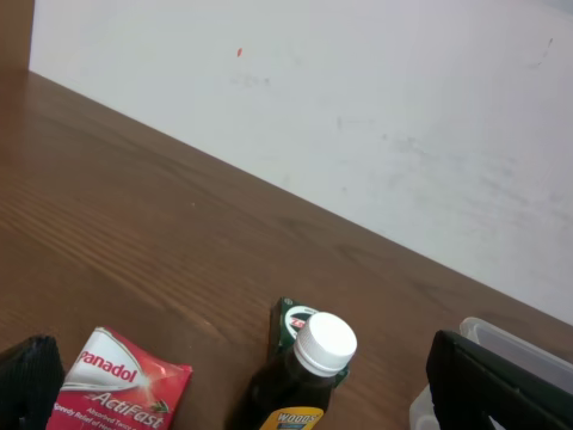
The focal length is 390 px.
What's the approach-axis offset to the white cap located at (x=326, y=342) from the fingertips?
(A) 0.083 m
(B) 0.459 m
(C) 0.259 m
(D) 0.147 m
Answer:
A
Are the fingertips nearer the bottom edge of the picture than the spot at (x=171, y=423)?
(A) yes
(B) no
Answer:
B
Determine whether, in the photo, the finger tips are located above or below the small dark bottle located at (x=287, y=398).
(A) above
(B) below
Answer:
A
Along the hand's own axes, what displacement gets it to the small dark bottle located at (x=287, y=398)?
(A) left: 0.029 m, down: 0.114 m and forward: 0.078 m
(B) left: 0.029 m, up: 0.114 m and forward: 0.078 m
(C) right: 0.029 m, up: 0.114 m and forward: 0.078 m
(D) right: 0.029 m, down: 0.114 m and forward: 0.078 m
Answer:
D
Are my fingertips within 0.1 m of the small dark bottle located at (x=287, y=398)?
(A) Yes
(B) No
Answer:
B
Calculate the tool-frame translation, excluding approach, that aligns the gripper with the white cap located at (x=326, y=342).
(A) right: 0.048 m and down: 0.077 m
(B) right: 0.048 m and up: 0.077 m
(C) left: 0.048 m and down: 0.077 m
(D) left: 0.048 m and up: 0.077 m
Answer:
A
